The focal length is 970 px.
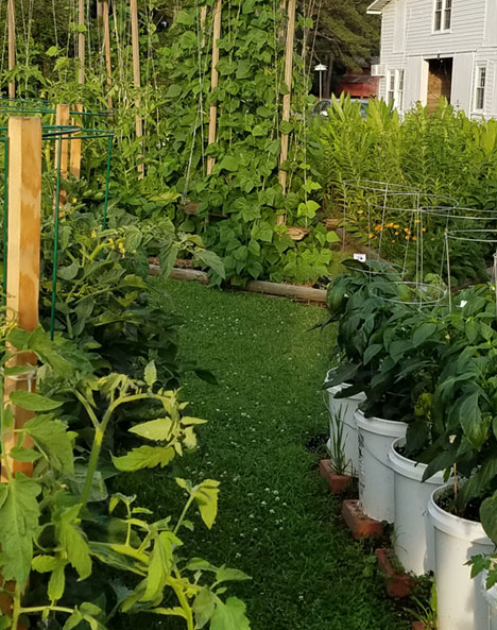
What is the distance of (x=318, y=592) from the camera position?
3505 mm

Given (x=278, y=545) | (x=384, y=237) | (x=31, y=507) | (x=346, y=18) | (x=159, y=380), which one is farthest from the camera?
(x=346, y=18)

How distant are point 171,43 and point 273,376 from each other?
4.80m

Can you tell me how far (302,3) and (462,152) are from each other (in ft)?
7.88

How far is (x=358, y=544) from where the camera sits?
3.79 m

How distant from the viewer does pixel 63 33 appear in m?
19.9

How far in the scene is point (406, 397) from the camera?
3.69 m

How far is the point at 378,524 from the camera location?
3.82 m

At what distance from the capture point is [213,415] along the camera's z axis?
17.2ft

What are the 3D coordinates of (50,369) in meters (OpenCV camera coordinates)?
(-0.38, 0.10, 1.89)

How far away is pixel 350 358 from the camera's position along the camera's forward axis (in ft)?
13.5

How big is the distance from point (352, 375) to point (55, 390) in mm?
2067

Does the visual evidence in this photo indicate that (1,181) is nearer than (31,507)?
No

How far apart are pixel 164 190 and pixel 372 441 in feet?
17.6

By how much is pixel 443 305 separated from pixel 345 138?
269 inches

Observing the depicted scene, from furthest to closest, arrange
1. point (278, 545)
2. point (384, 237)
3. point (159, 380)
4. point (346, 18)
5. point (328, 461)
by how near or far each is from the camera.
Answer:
point (346, 18) → point (384, 237) → point (328, 461) → point (278, 545) → point (159, 380)

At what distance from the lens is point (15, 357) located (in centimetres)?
190

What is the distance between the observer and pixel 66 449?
5.48ft

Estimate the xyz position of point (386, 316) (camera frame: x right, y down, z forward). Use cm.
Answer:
(56, 0, 394)

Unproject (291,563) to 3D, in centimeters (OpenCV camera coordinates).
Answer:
(16, 94, 369)

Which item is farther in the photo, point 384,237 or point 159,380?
point 384,237

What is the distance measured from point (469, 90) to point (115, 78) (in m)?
17.4

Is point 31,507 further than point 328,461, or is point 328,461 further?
point 328,461
